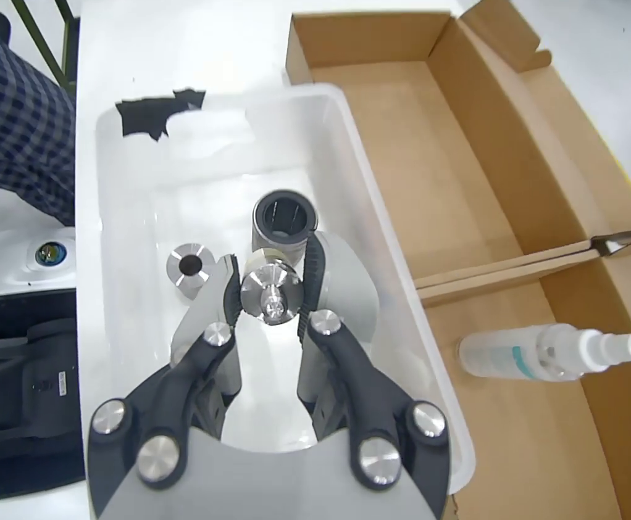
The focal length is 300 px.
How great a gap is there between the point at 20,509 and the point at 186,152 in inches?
21.87

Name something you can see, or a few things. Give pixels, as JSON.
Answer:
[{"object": "clear plastic bin", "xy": [388, 239]}]

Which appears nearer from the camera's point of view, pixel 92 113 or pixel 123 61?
pixel 92 113

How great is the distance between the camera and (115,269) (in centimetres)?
19.5

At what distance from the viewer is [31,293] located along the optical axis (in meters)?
0.429

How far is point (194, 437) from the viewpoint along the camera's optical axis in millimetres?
60

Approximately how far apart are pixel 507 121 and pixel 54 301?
0.718 meters

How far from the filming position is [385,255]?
0.698ft

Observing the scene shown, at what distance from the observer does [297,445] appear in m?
0.242

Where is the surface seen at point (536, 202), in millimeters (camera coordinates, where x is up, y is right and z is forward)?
(59, 228, 318)

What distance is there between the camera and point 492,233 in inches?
13.42

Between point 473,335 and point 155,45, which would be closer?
point 473,335

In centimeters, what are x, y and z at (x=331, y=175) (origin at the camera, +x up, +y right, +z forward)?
(7.9, 1.3, 27.6)

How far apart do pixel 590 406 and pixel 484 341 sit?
160mm

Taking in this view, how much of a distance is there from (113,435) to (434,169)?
1.235 ft

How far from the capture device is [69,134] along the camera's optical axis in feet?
1.314

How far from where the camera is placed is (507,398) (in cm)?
28.5
